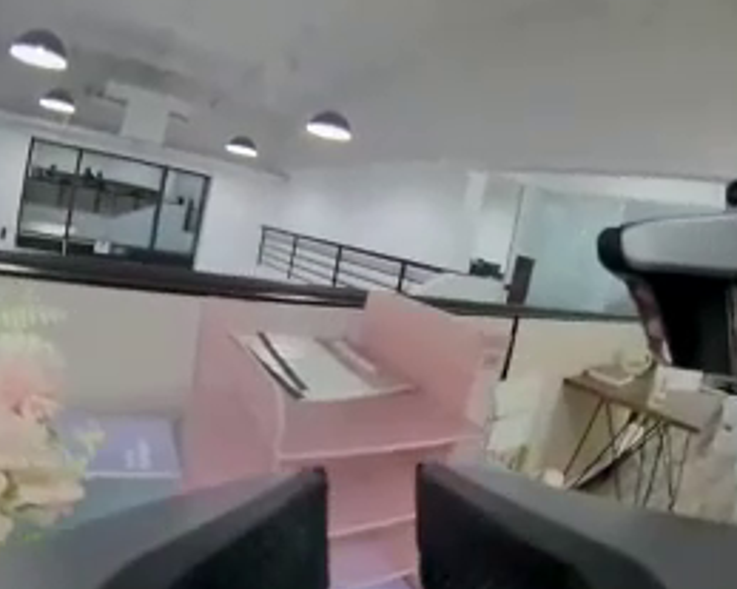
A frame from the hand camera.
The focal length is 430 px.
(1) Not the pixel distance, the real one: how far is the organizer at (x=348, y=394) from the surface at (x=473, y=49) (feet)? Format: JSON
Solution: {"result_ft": 15.7}
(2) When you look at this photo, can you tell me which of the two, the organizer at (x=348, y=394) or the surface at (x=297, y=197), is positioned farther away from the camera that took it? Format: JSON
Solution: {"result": "surface at (x=297, y=197)"}
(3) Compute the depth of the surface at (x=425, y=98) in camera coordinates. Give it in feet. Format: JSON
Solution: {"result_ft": 15.3}
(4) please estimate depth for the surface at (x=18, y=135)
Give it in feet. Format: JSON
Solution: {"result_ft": 17.1}
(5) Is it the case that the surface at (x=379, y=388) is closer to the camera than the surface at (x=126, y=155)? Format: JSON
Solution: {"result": true}
